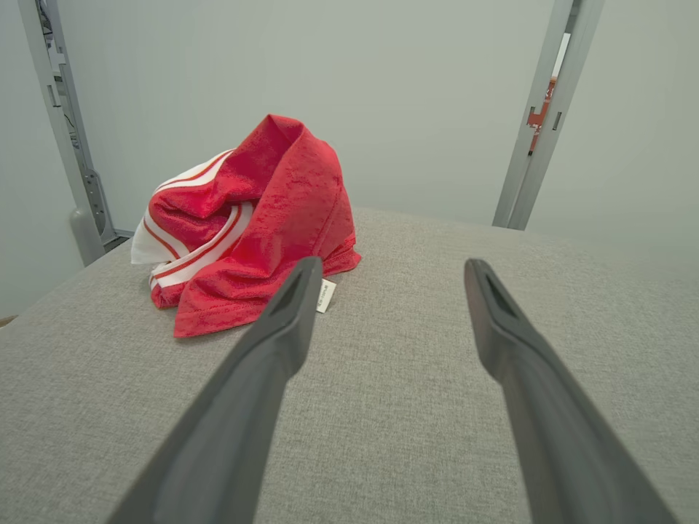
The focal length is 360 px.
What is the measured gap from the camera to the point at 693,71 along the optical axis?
0.558m

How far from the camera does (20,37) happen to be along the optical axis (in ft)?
1.707

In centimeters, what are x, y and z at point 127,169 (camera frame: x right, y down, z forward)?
(-53.2, -22.4, 87.9)

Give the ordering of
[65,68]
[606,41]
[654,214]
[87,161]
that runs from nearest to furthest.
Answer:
[606,41] → [654,214] → [65,68] → [87,161]

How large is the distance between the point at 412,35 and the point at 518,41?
0.630 feet

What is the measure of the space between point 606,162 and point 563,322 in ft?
1.846

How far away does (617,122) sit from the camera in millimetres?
626

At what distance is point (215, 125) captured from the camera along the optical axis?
0.781 meters

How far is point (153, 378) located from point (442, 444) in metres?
0.189

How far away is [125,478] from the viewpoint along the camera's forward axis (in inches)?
7.60

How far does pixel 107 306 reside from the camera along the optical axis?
0.305 m

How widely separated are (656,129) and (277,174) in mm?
762

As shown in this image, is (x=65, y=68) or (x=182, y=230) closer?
(x=182, y=230)

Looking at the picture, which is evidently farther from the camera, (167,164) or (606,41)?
(167,164)

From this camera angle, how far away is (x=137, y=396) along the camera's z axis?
231 millimetres

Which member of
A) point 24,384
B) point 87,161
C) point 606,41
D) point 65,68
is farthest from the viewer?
point 87,161

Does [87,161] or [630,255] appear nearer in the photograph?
[630,255]

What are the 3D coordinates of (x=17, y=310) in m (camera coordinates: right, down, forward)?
(-0.554, 0.081, 0.614)

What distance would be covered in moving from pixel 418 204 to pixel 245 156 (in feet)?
1.849

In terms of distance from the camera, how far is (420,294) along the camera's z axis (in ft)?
1.048

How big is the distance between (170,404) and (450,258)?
0.923 ft

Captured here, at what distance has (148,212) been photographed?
0.266 metres

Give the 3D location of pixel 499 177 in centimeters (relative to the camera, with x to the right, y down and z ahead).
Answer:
(31.8, -17.9, 72.4)
